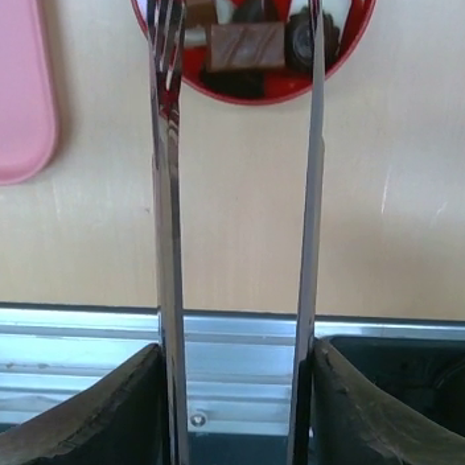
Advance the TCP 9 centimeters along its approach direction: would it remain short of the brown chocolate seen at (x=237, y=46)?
yes
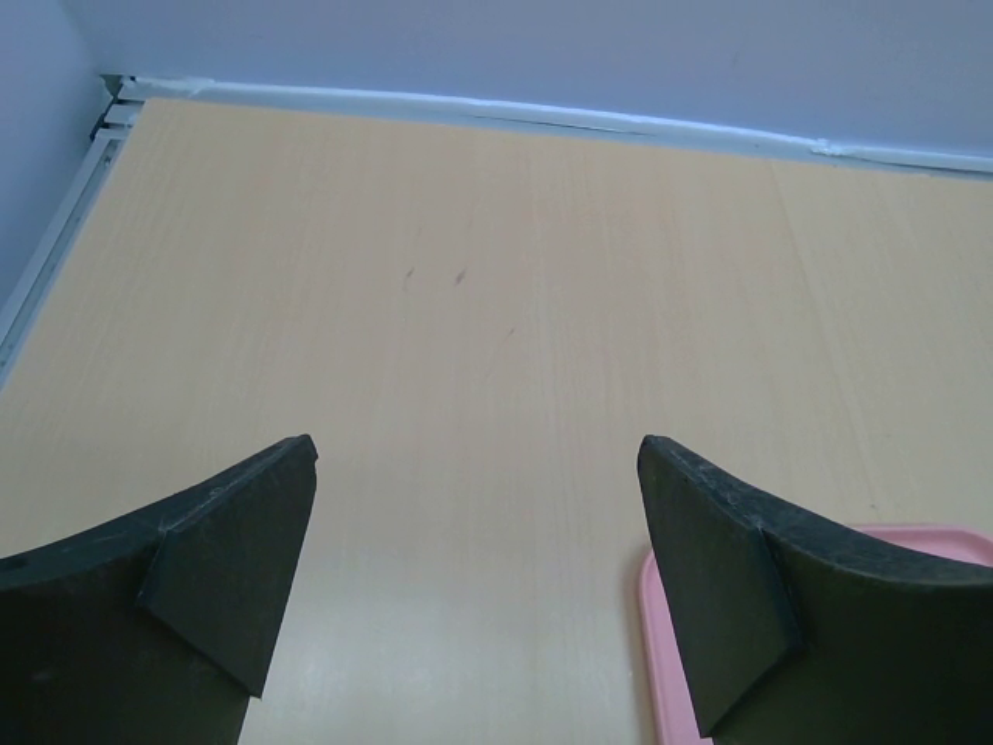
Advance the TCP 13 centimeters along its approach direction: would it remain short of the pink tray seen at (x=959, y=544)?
no
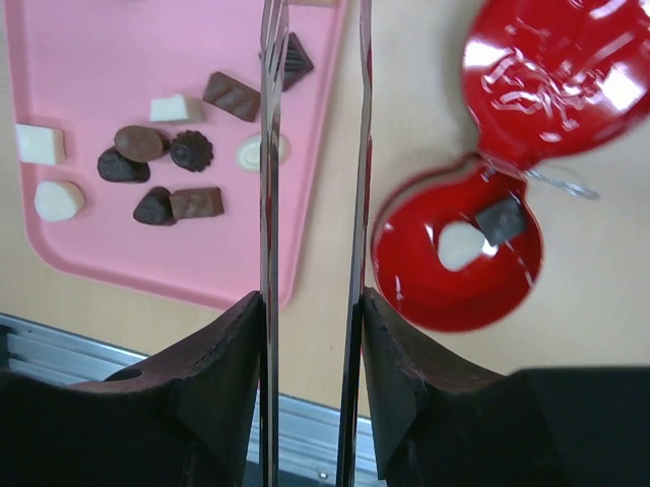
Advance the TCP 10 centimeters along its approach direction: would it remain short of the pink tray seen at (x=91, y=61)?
yes
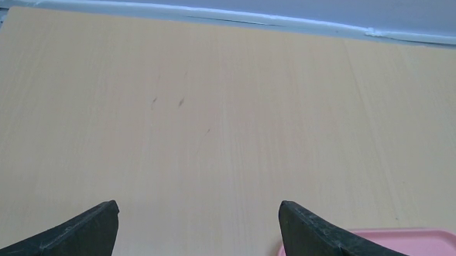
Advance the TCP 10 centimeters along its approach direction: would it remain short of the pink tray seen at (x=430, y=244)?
no
